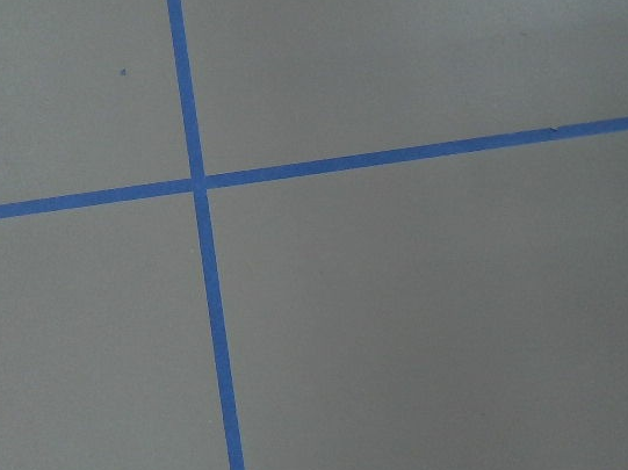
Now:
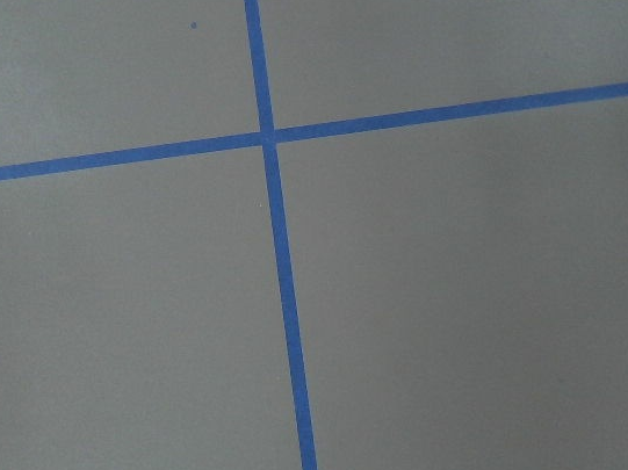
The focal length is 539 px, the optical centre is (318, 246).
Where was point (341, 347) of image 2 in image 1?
[272, 389]
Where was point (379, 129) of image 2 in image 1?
[307, 175]
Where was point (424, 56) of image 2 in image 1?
[350, 103]
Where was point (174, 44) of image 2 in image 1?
[104, 91]
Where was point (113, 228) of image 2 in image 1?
[43, 276]
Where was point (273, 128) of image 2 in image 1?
[203, 174]
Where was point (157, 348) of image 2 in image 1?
[89, 395]
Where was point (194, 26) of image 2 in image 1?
[123, 73]
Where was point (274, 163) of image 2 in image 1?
[204, 209]
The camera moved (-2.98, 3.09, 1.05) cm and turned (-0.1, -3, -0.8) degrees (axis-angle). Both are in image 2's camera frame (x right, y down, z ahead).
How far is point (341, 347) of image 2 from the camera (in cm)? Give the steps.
Match in image 1: (272, 389)
Lens distortion: small
Without the rotation = (272, 389) rotated by (0.1, 3, 0.8) degrees = (298, 387)
Parallax in x = 298 - 341 = -43 px
Pixels from centre = 298 - 318 = -20 px
Depth = (focal length * move right - pixels from centre * move ahead) / parallax = (539 * (-2.98) - (-20) * 1.05) / (-43) = (-1606.22 - (-21)) / (-43) = -1585.22 / (-43) = 36.9 cm
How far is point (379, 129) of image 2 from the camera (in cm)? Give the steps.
Match in image 1: (307, 175)
Lens distortion: small
Without the rotation = (307, 175) rotated by (0.1, 3, 0.8) degrees = (336, 174)
Parallax in y = 174 - 129 = 45 px
Pixels from centre = 174 - 246 = -72 px
Depth = (focal length * move down - pixels from centre * move ahead) / parallax = (539 * 3.09 - (-72) * 1.05) / 45 = (1665.51 - (-75.6)) / 45 = 1741.11 / 45 = 38.7 cm
